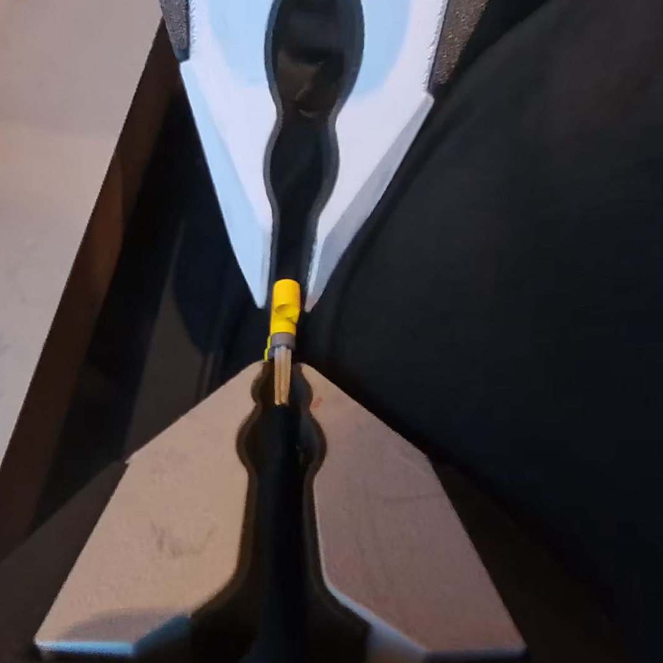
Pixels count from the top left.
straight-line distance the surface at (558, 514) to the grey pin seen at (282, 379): 0.069 m.
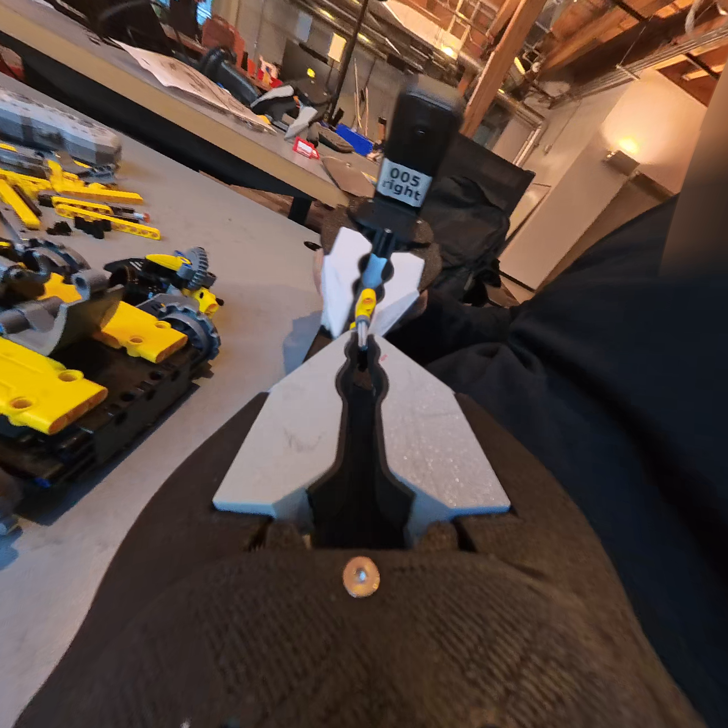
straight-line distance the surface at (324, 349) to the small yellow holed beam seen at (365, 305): 0.048 m.
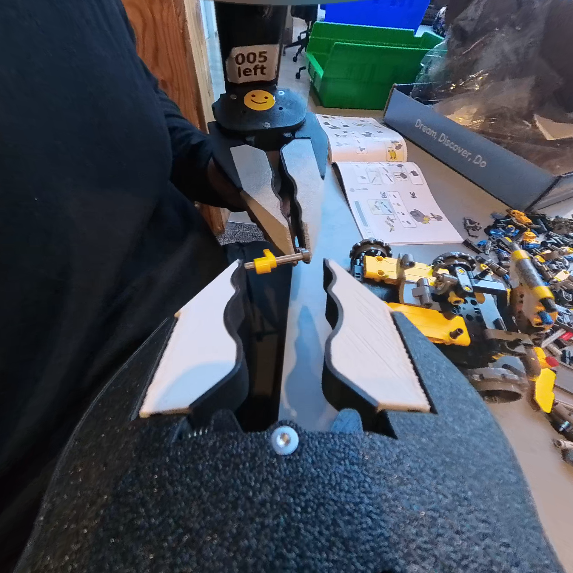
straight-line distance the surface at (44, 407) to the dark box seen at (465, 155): 0.544 m.
